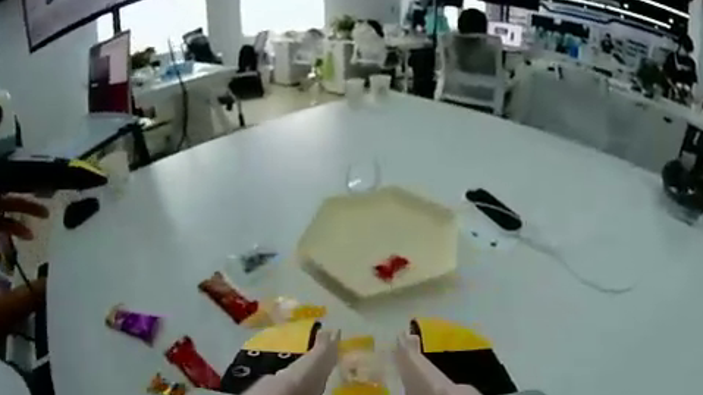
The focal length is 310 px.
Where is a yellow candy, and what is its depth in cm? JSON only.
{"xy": [361, 373], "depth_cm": 24.2}
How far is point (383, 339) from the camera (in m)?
0.29
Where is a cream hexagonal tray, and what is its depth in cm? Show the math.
Position in the image: (348, 229)
Edges: (298, 256), (458, 228)
Size in pixels = sqrt((458 - 298)^2 + (256 - 228)^2) = 162 px
Real size: about 21.5 cm
Depth = focal length * real size / size in pixels = 310 * 21.5 / 162 = 41.1 cm
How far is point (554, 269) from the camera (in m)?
0.36
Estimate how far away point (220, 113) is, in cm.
214.4
